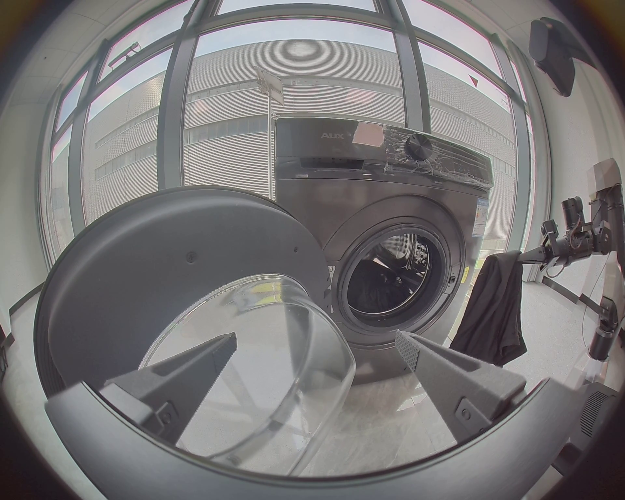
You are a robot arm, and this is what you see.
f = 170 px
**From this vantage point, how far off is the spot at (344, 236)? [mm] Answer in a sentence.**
The spot at (344, 236) is at a depth of 355mm.

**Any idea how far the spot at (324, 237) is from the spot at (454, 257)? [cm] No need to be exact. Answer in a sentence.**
The distance from the spot at (324, 237) to the spot at (454, 257) is 39cm.

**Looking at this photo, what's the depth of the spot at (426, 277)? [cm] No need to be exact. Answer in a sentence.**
The spot at (426, 277) sits 48cm from the camera.

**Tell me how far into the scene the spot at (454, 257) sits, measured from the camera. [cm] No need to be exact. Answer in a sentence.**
The spot at (454, 257) has a depth from the camera of 39cm.

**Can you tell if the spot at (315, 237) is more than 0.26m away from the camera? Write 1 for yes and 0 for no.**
1

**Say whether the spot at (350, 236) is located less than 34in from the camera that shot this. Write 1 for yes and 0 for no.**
1

